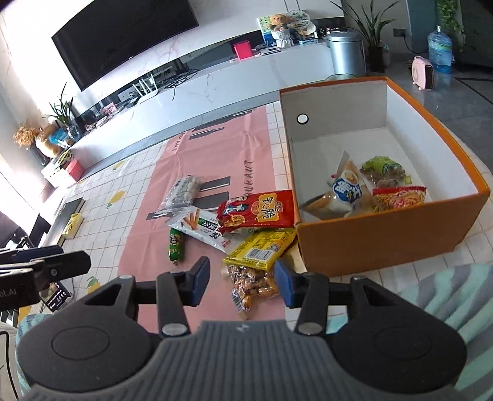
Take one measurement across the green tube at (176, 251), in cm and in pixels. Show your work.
Actual size ≈ 5.6 cm
Opposite edges: (176, 229), (176, 265)
Size in pixels = 265 − 229 = 36 px
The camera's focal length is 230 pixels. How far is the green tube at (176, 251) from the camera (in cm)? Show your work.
Distance from the camera = focal length × actual size ÷ size in pixels = 230 × 5.6 ÷ 36 = 35.8 cm
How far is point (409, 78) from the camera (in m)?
1.264
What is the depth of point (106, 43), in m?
1.240
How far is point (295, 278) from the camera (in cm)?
9.8
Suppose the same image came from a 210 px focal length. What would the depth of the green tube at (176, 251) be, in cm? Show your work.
Distance from the camera = focal length × actual size ÷ size in pixels = 210 × 5.6 ÷ 36 = 32.7 cm
